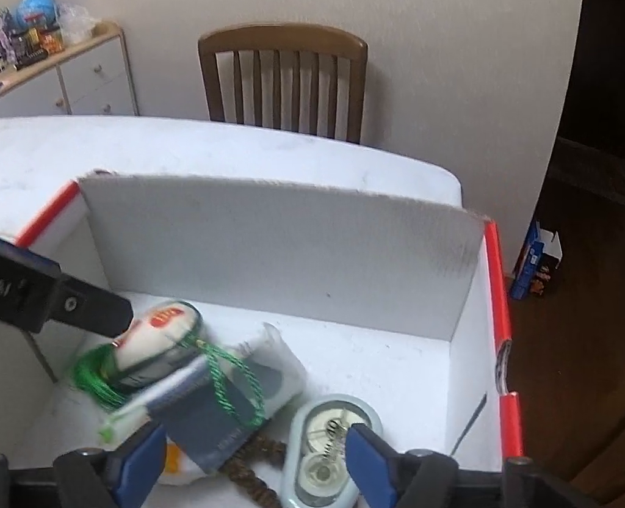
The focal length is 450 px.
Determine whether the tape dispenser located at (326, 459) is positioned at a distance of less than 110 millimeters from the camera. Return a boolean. false
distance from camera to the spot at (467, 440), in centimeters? 20.8 centimeters
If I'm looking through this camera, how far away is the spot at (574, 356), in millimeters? 1259 millimeters
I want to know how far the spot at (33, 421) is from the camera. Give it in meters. 0.253 meters
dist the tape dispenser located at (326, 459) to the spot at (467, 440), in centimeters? 7.4 centimeters
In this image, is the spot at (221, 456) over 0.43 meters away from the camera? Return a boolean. false
